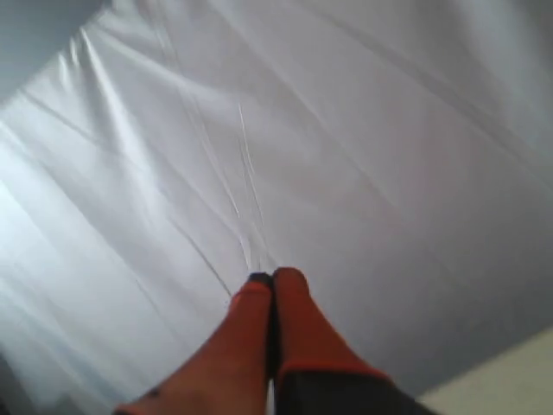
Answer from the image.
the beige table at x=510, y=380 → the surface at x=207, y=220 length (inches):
23
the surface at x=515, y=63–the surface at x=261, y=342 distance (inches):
30
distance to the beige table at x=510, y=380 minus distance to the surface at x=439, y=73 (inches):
-5
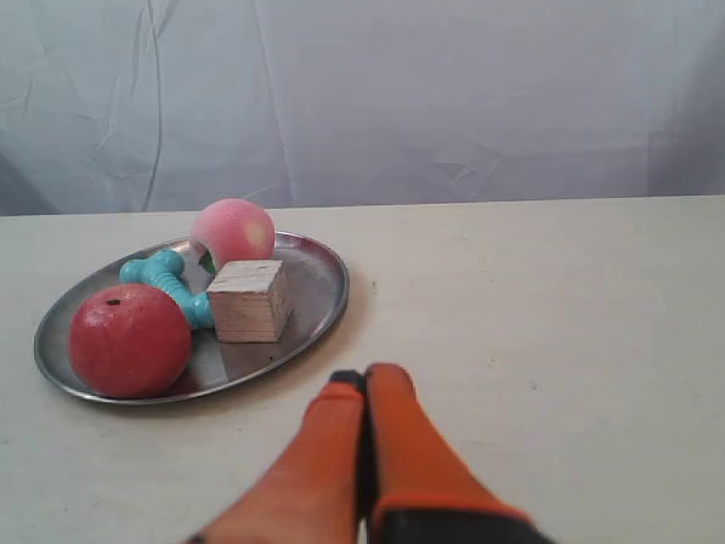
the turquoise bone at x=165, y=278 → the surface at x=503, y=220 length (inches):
14
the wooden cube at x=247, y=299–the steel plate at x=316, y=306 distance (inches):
3
